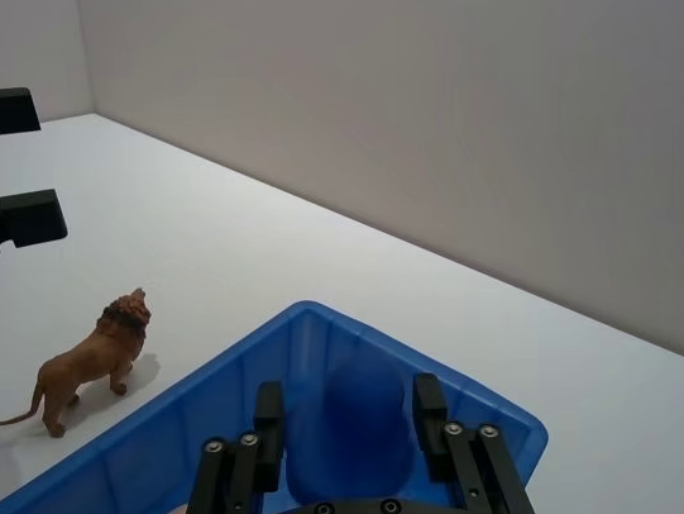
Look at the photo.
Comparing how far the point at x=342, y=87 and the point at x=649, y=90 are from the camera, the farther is the point at x=342, y=87.
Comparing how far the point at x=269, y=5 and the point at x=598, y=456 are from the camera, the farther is the point at x=269, y=5.
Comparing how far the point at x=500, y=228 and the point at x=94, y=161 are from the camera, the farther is the point at x=94, y=161.
